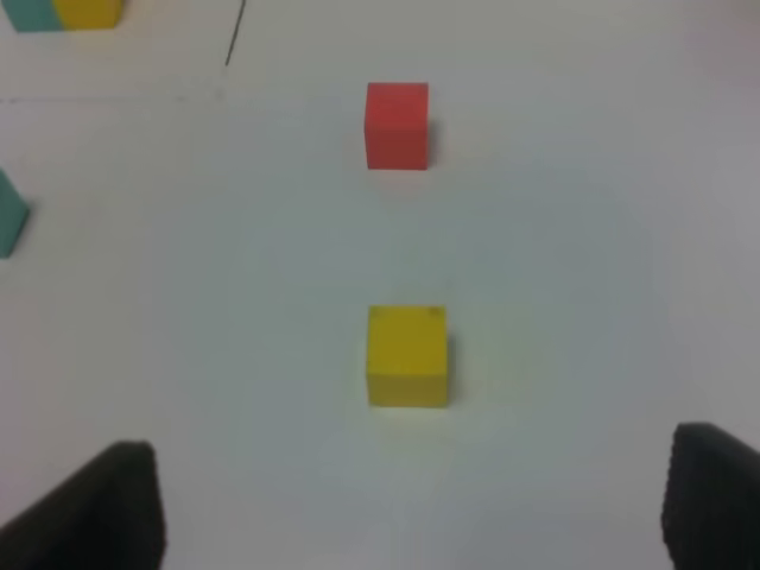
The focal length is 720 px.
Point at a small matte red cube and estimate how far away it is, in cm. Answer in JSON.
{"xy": [397, 106], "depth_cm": 45.6}
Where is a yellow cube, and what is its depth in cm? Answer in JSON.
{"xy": [407, 343], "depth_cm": 35.7}
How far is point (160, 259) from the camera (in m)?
0.44
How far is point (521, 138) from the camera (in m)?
0.50
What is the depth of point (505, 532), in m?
0.34
